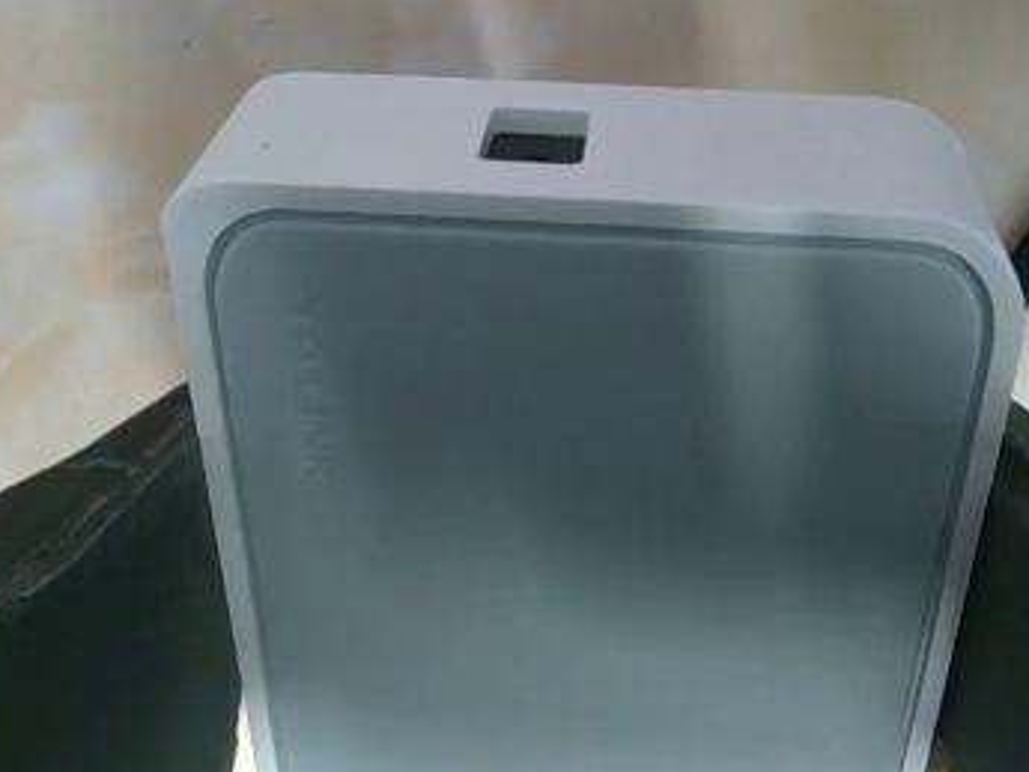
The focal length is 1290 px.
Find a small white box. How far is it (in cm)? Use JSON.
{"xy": [600, 323], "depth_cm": 10.1}
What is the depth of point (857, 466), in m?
0.107
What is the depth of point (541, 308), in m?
0.100
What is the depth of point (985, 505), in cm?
11.1
